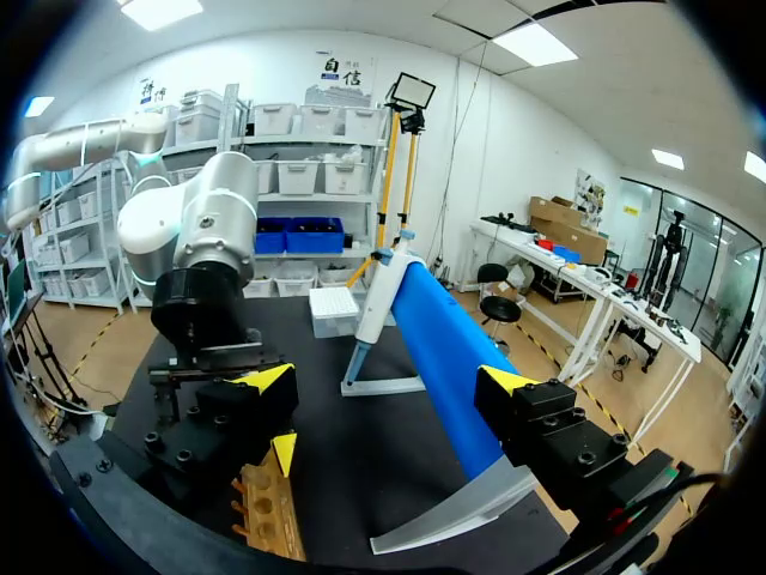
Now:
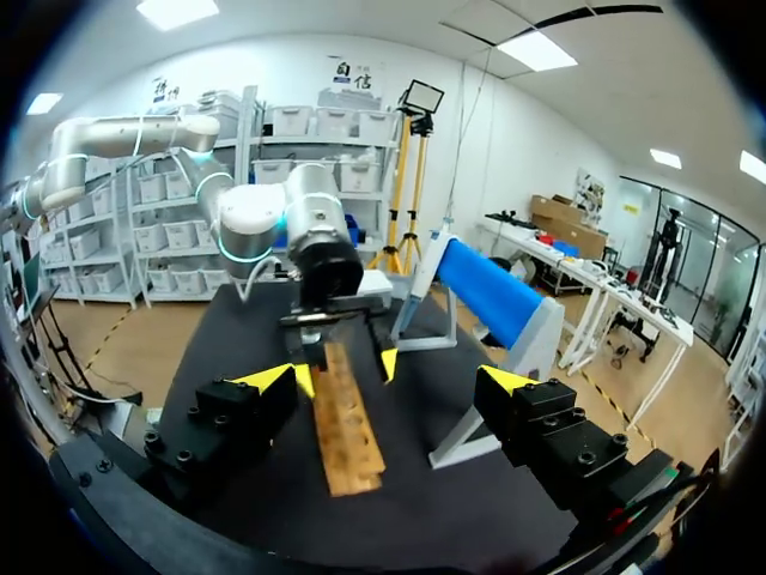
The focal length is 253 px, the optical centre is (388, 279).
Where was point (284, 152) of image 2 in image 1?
[267, 153]
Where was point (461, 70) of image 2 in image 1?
[456, 65]
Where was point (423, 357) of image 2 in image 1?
[386, 403]
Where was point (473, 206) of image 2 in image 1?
[468, 208]
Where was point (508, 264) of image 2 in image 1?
[504, 270]
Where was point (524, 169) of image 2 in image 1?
[523, 169]
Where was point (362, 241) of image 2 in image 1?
[348, 246]
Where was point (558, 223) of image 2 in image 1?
[558, 226]
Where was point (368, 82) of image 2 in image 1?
[357, 78]
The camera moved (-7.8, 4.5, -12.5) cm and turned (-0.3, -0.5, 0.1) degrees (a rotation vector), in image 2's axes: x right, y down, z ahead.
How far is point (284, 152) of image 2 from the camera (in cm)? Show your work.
In image 1: (267, 153)
Lens distortion: too large to triangulate
Depth ~ 188.1 cm
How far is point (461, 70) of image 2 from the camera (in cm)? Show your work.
In image 1: (456, 65)
Lens distortion: too large to triangulate
Depth ~ 199.0 cm
